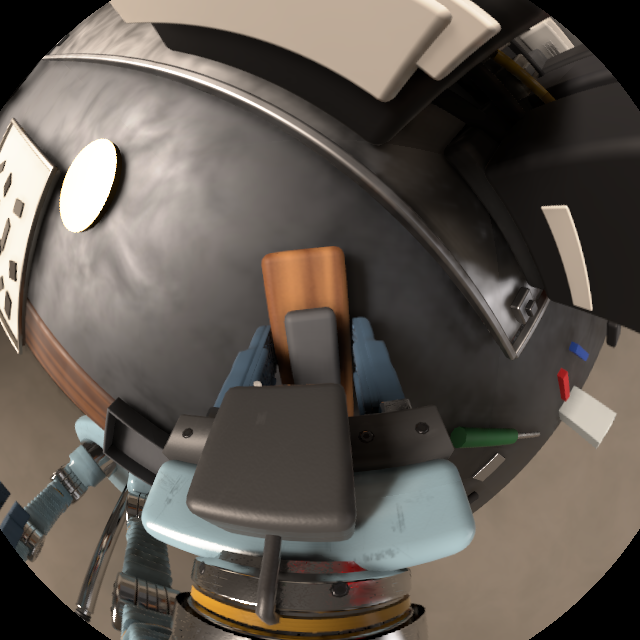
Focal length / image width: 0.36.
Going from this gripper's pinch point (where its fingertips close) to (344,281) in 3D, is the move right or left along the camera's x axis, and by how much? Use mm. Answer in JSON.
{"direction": "right", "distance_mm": 19}

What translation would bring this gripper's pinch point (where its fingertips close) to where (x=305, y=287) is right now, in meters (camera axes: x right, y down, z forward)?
(-0.004, -0.032, -0.025)

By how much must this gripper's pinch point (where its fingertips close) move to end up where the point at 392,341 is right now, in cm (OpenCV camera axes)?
(6.1, 0.4, 1.6)

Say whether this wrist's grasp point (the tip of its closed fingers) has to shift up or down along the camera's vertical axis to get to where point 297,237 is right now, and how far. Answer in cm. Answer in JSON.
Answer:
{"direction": "up", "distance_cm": 6.7}

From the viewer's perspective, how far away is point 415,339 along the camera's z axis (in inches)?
6.94

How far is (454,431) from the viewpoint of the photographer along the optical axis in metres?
0.216

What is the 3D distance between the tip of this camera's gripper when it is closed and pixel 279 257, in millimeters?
61

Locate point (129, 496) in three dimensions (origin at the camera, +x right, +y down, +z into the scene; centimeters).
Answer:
(-43.6, 40.4, 28.2)

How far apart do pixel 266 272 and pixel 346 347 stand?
0.223 feet

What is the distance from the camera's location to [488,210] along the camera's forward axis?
12.7 cm

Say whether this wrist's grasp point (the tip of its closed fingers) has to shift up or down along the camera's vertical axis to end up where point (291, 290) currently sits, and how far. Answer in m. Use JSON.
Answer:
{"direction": "up", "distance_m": 0.030}

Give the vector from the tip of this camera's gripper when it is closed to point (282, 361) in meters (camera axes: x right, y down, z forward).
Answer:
(-0.020, 0.014, -0.013)

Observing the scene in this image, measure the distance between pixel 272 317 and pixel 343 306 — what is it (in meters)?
0.043

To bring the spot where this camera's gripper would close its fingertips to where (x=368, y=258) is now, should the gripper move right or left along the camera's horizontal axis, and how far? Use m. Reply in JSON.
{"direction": "right", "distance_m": 0.038}

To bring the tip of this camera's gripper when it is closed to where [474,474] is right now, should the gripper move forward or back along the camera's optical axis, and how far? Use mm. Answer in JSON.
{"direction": "forward", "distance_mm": 111}

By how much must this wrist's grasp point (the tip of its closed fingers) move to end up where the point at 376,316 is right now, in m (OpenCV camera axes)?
(0.046, -0.016, 0.009)

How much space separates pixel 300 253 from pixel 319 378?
0.076 m

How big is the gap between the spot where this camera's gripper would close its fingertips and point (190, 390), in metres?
0.115

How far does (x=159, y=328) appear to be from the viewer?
0.491ft

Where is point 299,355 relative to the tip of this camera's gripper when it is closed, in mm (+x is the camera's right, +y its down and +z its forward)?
(-8, 8, -25)
